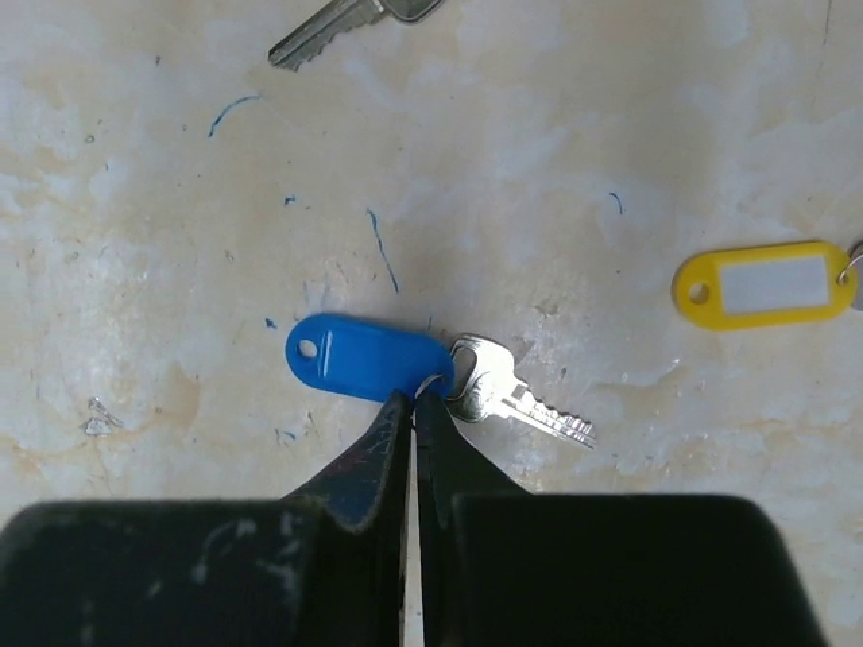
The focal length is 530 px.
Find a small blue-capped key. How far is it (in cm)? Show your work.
Position in the image: (345, 356)
Edge pixels: (286, 342), (453, 379)
Span in pixels = √((453 − 286)² + (379 − 342)²) = 171 px
Real span ≈ 4.9 cm
Distance = focal length × real span / span in pixels = 530 × 4.9 / 171 = 15.2 cm
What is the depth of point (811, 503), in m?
0.162
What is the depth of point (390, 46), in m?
0.138
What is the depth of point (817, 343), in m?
0.152
